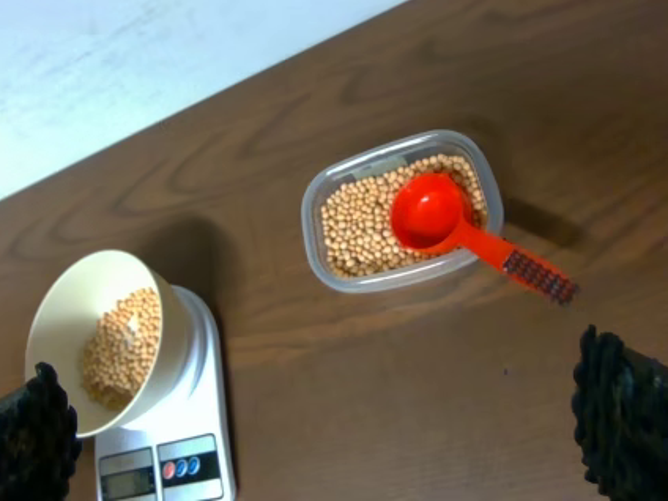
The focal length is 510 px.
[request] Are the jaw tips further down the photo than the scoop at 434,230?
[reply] Yes.
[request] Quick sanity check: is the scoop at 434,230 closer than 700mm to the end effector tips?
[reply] Yes.
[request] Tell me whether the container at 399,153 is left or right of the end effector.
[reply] Going by the photo, right.
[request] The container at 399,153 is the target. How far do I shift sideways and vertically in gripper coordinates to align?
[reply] Go 77mm right and 62mm down.
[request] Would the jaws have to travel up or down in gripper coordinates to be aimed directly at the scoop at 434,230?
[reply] It's down in the gripper's frame.
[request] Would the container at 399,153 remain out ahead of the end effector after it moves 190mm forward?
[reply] Yes.
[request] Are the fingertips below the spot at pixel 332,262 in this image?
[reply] Yes.
